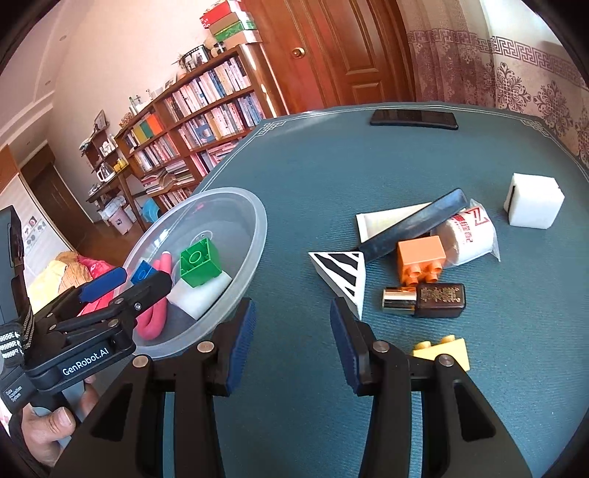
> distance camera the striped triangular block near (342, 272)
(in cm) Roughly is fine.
15 centimetres
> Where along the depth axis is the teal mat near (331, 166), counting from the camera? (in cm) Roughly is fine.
29 centimetres
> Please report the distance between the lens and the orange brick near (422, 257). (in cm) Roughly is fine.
13 centimetres
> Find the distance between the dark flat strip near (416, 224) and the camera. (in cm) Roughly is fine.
14 centimetres
